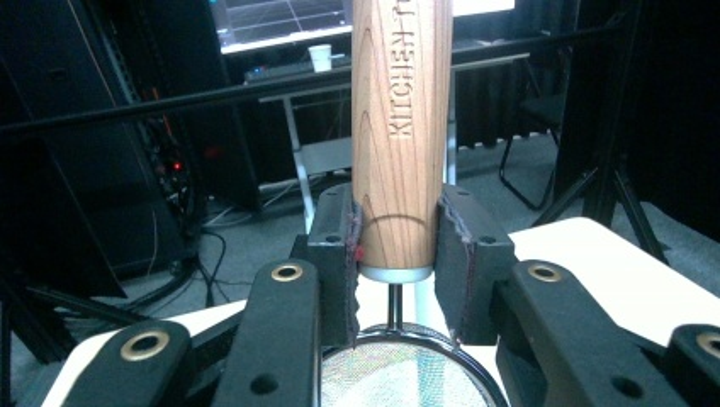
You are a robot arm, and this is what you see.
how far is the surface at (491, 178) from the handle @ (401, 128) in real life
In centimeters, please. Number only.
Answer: 197
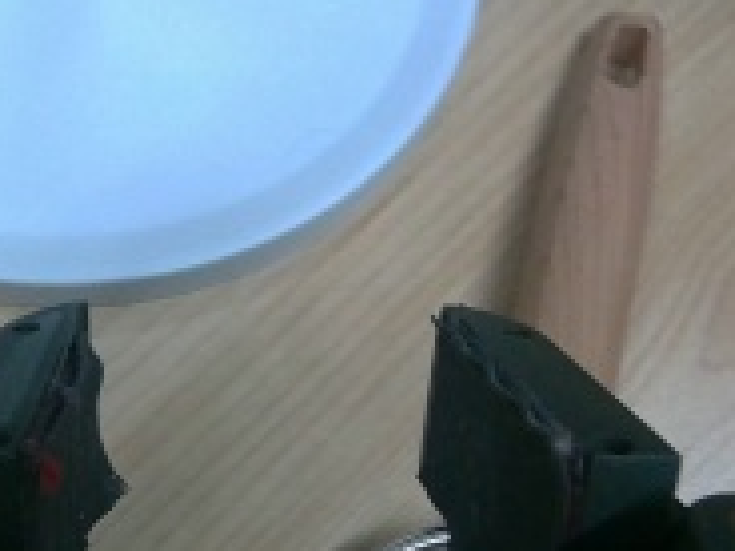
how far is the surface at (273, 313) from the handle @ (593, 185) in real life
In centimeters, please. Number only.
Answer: 8
